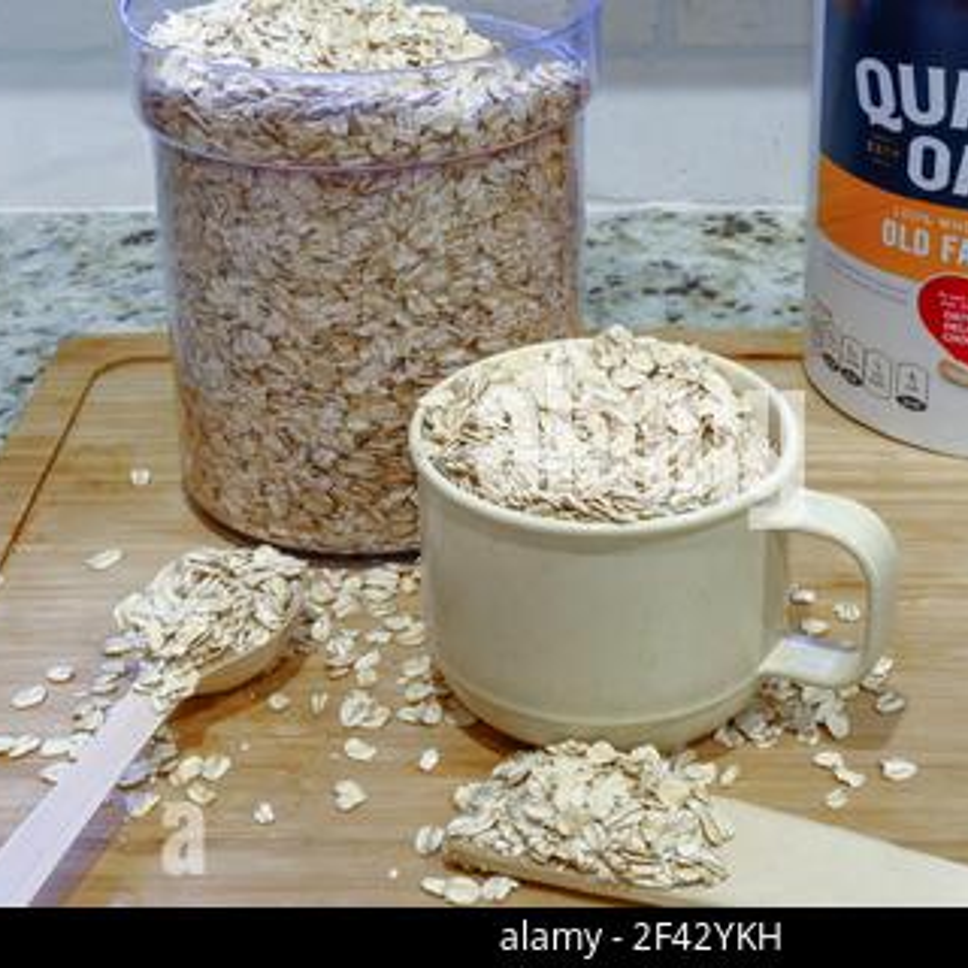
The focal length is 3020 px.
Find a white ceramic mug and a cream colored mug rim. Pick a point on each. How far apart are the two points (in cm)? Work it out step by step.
White ceramic mug: at (636, 600), depth ≈ 71.7 cm
Cream colored mug rim: at (636, 524), depth ≈ 71.0 cm
Offset in the image plane ≈ 1.8 cm
Depth offset = 71.7 − 71.0 = 0.7 cm
Total distance = √(offset in the image plane² + depth offset²) = √(1.8² + 0.7²) = 1.9 cm
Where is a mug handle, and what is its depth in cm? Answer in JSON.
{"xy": [872, 570], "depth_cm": 73.3}
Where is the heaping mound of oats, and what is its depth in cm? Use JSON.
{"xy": [603, 434], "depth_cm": 74.5}
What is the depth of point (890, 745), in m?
0.749
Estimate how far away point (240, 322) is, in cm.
79.7
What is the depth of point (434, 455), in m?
0.744
